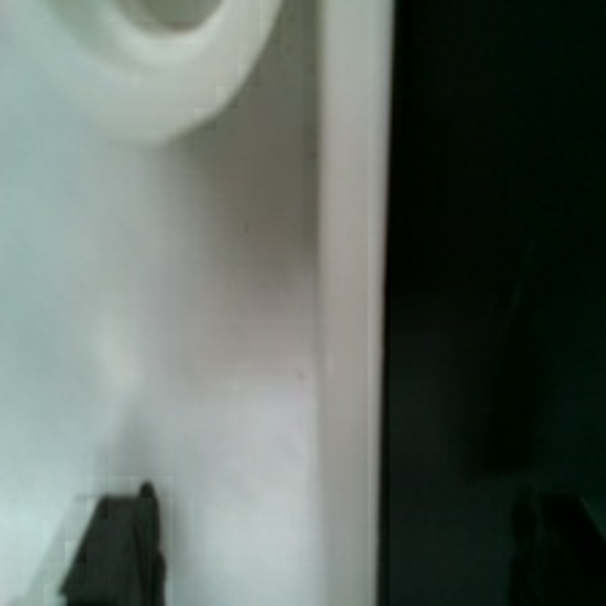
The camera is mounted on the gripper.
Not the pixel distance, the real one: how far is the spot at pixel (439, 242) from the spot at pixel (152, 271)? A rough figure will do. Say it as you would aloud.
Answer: Two inches.
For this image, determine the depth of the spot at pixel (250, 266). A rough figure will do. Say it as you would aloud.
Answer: Three inches.
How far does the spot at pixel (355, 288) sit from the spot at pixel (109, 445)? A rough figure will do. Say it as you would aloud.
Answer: Two inches.
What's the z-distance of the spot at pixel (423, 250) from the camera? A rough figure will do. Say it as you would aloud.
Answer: Three inches.
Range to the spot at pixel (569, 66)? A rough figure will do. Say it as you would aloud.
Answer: Three inches.
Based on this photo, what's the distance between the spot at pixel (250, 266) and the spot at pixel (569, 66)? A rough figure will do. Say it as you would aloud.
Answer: Two inches.
